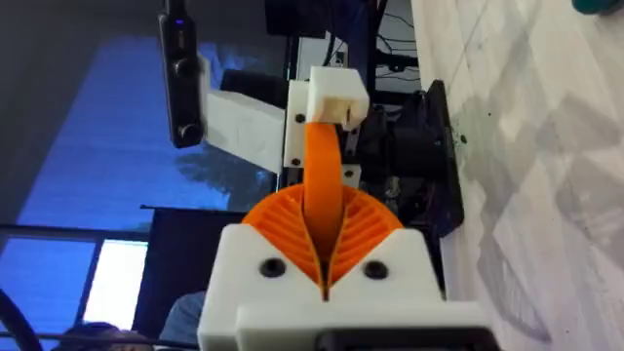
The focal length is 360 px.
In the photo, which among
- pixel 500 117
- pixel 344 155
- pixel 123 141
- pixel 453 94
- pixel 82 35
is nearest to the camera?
pixel 344 155

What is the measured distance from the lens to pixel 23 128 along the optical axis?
7.535 feet

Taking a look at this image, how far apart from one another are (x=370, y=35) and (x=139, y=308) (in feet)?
5.245

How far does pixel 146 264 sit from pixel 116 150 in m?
0.929

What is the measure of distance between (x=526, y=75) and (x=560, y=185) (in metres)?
0.100

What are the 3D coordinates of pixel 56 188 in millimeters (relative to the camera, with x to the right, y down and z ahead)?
(-1604, 112, 2195)

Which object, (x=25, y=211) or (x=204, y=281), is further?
(x=25, y=211)

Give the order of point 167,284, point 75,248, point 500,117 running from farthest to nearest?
point 75,248, point 167,284, point 500,117

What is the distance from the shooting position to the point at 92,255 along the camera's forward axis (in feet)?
6.862

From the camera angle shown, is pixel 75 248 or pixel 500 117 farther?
pixel 75 248

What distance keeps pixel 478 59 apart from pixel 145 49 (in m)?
2.689

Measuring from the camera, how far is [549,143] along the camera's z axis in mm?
263

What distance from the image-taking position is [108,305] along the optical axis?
2.010 meters

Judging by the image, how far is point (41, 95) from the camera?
2.376 metres

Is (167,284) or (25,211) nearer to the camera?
(167,284)

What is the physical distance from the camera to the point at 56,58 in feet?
8.090

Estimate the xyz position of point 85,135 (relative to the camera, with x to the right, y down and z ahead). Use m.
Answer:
(-1.501, -0.231, 2.314)

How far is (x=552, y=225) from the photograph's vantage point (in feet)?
0.835

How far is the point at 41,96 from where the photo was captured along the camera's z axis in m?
2.373

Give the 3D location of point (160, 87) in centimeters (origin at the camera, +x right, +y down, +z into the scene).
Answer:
(-107.8, -57.7, 246.6)

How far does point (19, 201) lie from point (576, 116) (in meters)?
2.762

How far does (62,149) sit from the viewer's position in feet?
7.458

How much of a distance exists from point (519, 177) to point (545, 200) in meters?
0.037
